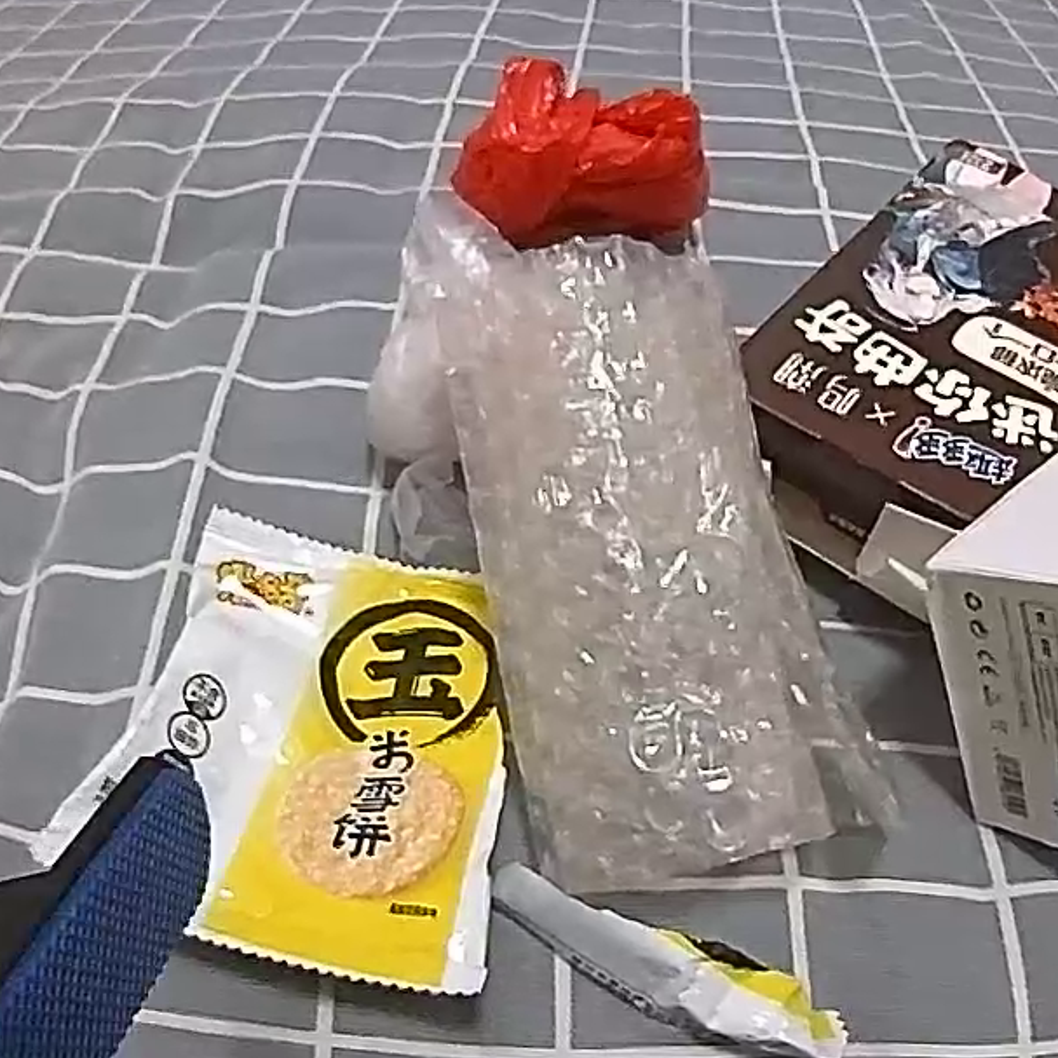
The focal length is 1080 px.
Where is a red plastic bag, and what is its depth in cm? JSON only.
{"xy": [560, 164], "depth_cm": 32.4}
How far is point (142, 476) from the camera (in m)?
0.275
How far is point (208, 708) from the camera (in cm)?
20.8
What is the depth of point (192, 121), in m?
0.410
